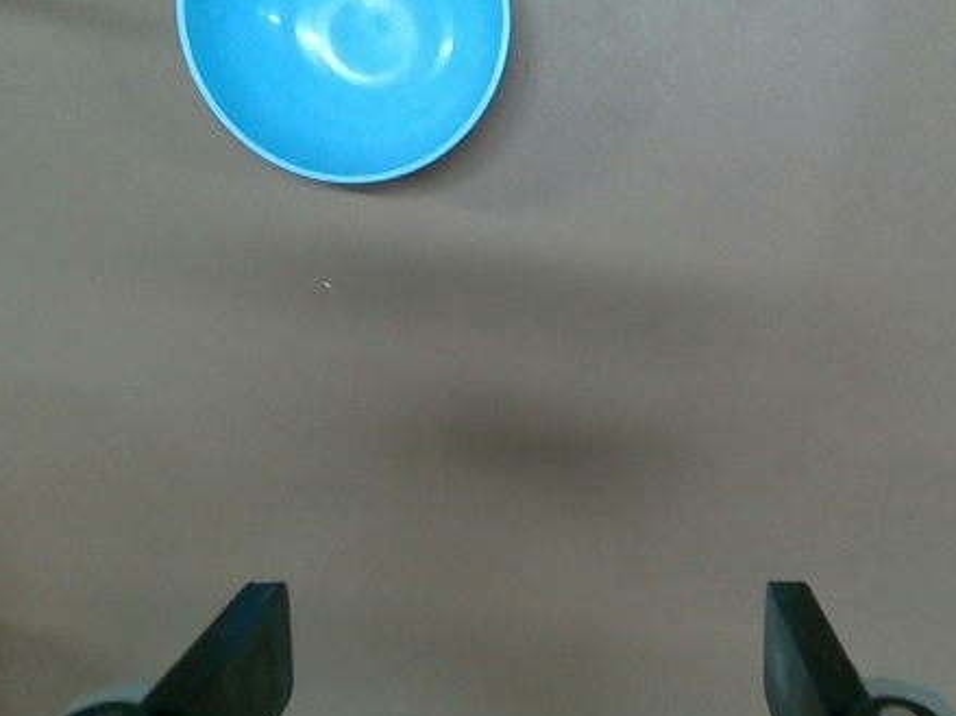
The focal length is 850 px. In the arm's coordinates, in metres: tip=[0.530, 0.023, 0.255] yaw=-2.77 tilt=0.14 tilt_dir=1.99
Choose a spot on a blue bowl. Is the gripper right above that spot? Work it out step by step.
Blue bowl: pixel (345, 9)
Going straight down, the gripper lands at: (556, 292)
Offset right in the picture ≈ -0.090 m
Offset up in the picture ≈ 0.135 m
Picture right, in the arm's axes = (cos(yaw), sin(yaw)) = (cos(-2.77), sin(-2.77)) = (-0.932, -0.363)
Picture up, in the arm's axes = (-sin(yaw), cos(yaw)) = (0.363, -0.932)
Move = offset right × picture right + offset up × picture up = -0.090 × (-0.932, -0.363) + 0.135 × (0.363, -0.932) = (0.133, -0.093) m
Goal = tip + move = (0.530, 0.023) + (0.133, -0.093) = (0.663, -0.070) m
Length of the move = √(0.133² + (-0.093)²) = 0.162 m
Lined up (within 0.02 m)? 0.162 ≥ 0.02, so no
